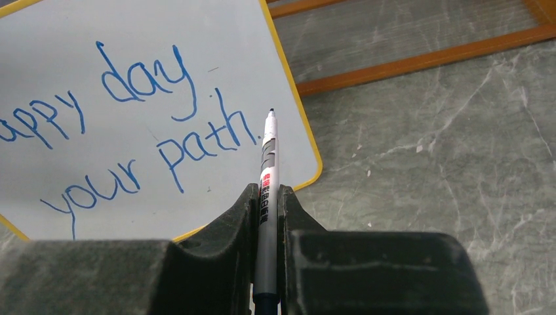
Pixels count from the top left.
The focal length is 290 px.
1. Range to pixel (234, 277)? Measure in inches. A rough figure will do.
Roughly 3 in.
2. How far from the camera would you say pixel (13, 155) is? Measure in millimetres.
Roughly 279 mm.
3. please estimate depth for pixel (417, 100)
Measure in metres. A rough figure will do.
Roughly 0.40 m.
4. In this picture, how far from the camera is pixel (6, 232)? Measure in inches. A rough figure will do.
Roughly 17 in.
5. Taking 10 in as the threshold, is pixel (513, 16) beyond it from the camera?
Yes.
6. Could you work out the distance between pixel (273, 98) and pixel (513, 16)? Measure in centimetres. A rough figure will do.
Roughly 41 cm.
